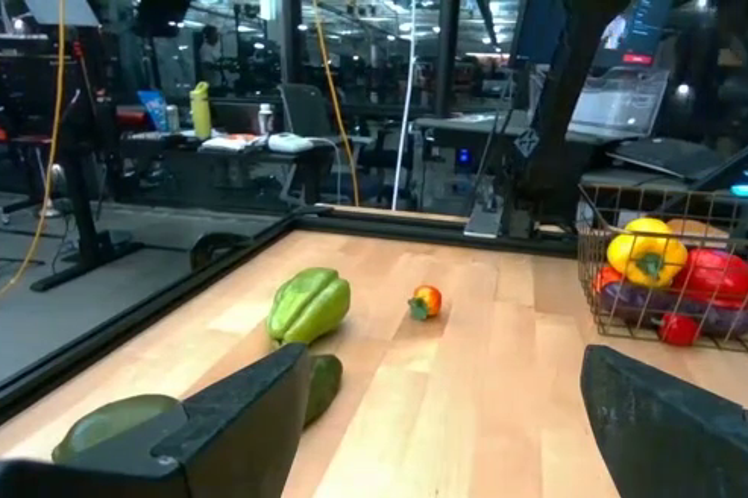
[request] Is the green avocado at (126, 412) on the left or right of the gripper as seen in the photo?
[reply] left
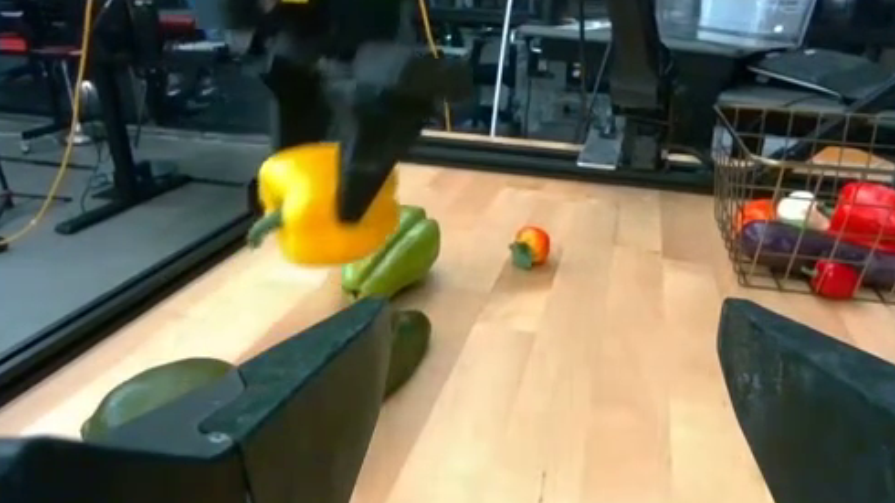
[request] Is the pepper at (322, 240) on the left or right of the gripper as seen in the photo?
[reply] left
